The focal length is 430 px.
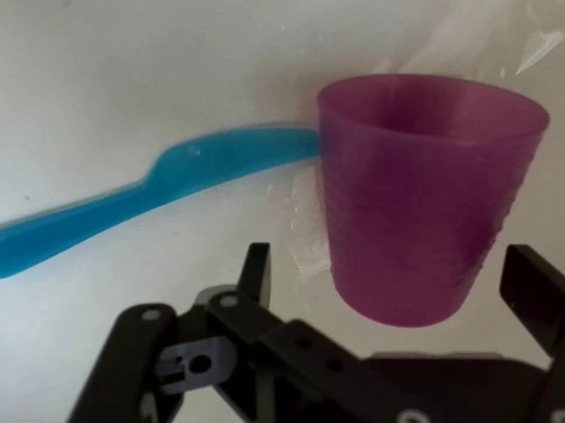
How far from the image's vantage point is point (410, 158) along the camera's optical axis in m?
0.12

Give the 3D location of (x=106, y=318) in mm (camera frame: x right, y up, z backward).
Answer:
(-92, -56, -231)

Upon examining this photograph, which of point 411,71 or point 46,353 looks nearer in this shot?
point 411,71

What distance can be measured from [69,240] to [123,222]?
0.03m

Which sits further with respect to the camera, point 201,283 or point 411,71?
point 201,283

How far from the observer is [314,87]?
0.18 m

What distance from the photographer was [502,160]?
0.408 ft

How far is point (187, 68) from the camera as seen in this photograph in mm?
181

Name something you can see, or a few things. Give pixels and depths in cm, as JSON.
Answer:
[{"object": "purple translucent cup", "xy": [411, 212], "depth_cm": 13.5}, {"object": "blue plastic knife", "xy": [146, 194], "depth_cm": 20.0}]

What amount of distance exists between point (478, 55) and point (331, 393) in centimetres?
15.9

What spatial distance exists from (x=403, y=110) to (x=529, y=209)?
0.290 feet

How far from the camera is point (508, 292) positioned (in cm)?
15.1

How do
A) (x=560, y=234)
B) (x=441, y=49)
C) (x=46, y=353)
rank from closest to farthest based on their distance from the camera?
(x=441, y=49) → (x=560, y=234) → (x=46, y=353)

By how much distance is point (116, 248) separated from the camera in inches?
8.45

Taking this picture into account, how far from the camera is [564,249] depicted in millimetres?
213

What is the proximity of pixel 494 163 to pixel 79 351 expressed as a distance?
0.737ft

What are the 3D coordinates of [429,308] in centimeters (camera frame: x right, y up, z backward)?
(5.6, -3.7, -16.1)

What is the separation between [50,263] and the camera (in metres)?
0.22
